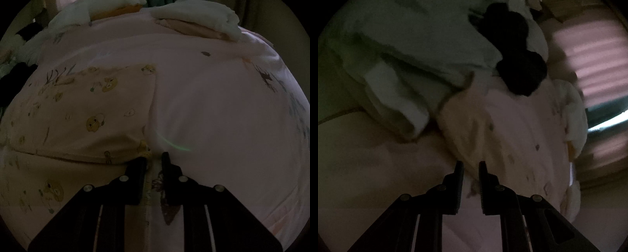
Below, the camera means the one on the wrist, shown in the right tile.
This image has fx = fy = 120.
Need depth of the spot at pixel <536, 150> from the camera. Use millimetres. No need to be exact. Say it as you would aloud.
Three hundred twelve millimetres
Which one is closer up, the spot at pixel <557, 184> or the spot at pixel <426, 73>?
The spot at pixel <426, 73>
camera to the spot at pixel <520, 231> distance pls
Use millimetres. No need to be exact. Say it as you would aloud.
Thirty-nine millimetres
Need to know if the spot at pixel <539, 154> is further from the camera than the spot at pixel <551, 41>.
No
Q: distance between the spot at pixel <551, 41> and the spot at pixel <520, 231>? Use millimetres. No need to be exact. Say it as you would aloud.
One thousand five hundred eighty-six millimetres
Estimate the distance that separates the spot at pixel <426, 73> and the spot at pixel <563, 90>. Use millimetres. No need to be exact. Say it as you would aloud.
Six hundred fifty-three millimetres
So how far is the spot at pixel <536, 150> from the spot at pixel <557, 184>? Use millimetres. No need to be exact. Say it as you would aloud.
Three hundred seventy millimetres
